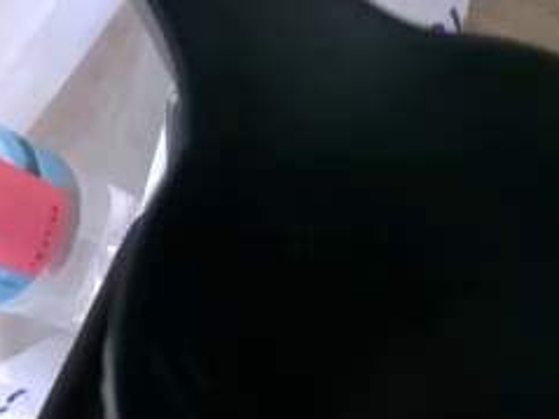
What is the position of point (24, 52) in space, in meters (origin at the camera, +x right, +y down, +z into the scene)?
(-0.104, -0.064, 0.310)

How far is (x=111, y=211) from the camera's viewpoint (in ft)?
0.870

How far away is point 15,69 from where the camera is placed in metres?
0.310

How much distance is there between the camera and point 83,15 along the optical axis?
31.0 centimetres

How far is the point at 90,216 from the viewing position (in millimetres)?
254

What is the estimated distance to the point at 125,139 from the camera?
0.299 m

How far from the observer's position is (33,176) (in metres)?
0.234

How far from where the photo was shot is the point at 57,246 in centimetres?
24.1

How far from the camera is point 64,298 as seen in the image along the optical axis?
0.253m

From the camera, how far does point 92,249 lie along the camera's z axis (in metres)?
0.254
